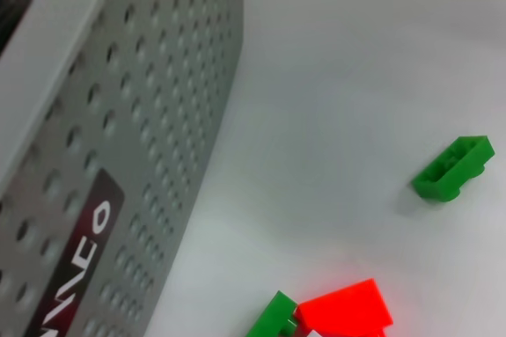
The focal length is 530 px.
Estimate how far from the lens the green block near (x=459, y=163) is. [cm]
approx. 22.1 cm
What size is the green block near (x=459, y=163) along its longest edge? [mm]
approx. 34 mm
